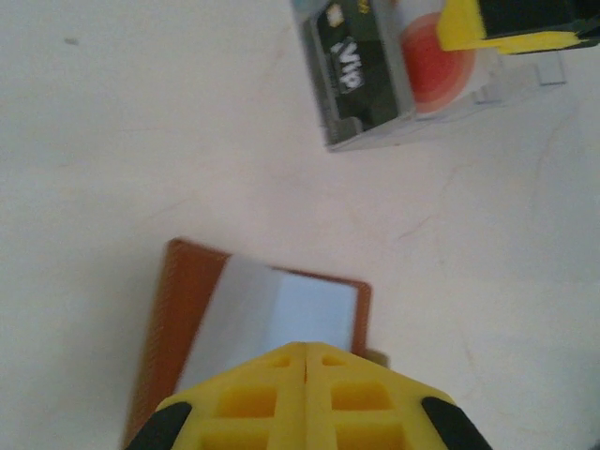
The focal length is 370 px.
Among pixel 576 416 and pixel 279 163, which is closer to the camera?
pixel 279 163

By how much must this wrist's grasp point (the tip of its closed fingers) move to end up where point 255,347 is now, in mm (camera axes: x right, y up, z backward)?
(-27, -34, -112)

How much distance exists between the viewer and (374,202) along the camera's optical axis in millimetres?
258

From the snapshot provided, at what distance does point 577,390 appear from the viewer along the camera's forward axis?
33.4cm

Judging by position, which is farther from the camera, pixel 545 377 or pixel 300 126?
pixel 545 377

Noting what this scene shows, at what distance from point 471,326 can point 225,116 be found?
23.8 cm

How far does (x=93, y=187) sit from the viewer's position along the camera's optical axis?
0.183 metres

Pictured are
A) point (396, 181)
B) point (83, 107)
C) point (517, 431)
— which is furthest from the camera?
point (517, 431)

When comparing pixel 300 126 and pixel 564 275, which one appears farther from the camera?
pixel 564 275

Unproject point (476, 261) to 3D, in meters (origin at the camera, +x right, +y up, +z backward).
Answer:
(0.142, -0.030, -0.296)

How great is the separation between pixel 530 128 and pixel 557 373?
8.91 inches

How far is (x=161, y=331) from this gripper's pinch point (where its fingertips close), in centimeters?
12.1

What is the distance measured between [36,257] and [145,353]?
0.069 m

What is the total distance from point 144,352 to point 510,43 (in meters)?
0.235

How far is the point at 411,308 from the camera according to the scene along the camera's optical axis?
0.261 m

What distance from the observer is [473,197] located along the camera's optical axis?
30.4 cm

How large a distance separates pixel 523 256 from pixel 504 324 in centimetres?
6.5

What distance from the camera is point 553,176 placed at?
35.8cm

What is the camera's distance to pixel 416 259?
269mm

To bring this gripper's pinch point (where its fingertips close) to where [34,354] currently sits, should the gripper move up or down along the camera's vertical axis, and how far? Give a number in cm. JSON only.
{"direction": "down", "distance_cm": 2.4}

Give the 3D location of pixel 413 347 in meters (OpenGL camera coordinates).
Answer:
(0.080, -0.087, -0.259)

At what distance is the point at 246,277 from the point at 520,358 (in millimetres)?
250

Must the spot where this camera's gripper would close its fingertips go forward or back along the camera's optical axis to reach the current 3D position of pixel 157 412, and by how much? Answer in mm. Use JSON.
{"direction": "back", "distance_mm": 32}

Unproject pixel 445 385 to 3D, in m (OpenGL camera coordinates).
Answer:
(0.106, -0.118, -0.268)

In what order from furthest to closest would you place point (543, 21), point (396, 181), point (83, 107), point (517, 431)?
point (517, 431), point (396, 181), point (83, 107), point (543, 21)

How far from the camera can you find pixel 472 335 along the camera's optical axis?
285 mm

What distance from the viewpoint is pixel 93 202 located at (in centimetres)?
18.2
